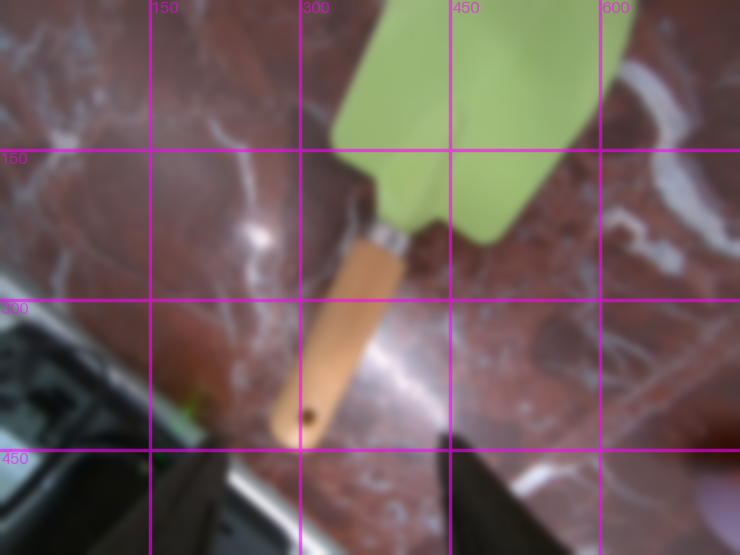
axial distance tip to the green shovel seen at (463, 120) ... 6 centimeters
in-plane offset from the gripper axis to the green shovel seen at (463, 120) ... right by 5 centimeters / up by 8 centimeters
